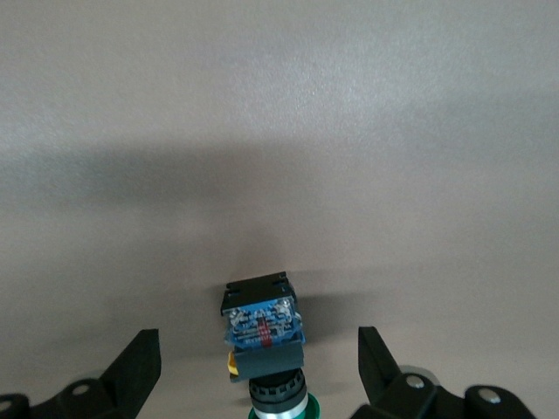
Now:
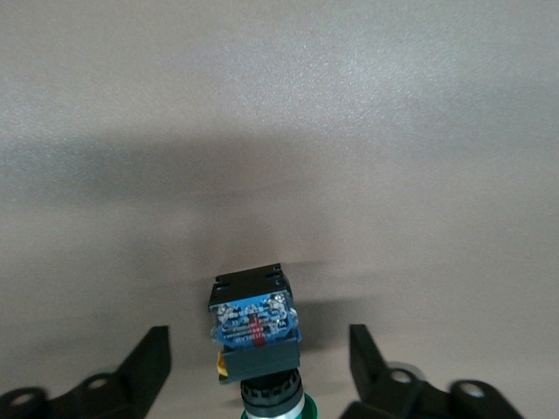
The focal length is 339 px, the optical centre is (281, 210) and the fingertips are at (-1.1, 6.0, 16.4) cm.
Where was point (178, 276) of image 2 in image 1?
[191, 282]
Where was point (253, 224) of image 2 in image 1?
[261, 236]
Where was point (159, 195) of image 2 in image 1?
[170, 205]
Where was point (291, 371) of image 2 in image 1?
[295, 370]
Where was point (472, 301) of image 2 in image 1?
[471, 298]
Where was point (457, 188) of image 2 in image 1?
[455, 193]
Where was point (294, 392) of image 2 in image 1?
[298, 390]
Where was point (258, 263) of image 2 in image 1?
[265, 271]
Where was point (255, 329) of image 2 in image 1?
[263, 332]
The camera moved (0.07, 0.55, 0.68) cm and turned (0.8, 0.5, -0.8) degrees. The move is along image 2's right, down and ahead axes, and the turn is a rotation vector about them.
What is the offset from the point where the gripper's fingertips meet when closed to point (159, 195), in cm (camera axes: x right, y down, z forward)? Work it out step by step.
Same point in image 1: (170, 205)
Lens distortion: small
Without the rotation = (170, 205) rotated by (-0.8, -0.5, 0.8) degrees = (167, 208)
Parallax in y = 208 - 195 = 13 px
Pixels from centre = 208 - 210 = -2 px
Depth = (focal length × move down - pixels from centre × move ahead) / parallax = (339 × 0.55 - (-2) × 0.68) / 13 = (186.45 - (-1.36)) / 13 = 187.81 / 13 = 14.4 cm
Right of the camera = (x - centre x) × depth / focal length = (159 - 281) × 14.4 / 339 = -5.2 cm
Down from the camera = (y - centre y) × depth / focal length = (195 - 210) × 14.4 / 339 = -0.6 cm
From the fingertips = (right, down, depth) - fingertips = (-5.2, -0.6, 14.4) - (-1.1, 6.0, 16.4) = (-4.1, -6.6, -2.0) cm
Between the fingers? no
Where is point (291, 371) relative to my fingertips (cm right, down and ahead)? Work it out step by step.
Same point in image 1: (295, 370)
Lens distortion: small
Without the rotation = (295, 370) rotated by (-0.8, -0.5, 0.8) degrees = (290, 376)
Parallax in y = 376 - 371 = 5 px, too small to triangulate
Depth by eye ≈ 14.8 cm
Right of the camera = (x - centre x) × depth / focal length = (291 - 281) × 14.8 / 339 = 0.4 cm
Down from the camera = (y - centre y) × depth / focal length = (371 - 210) × 14.8 / 339 = 7.0 cm
From the fingertips = (right, down, depth) - fingertips = (0.4, 7.0, 14.8) - (-1.1, 6.0, 16.4) = (1.5, 1.0, -1.6) cm
Between the fingers? yes
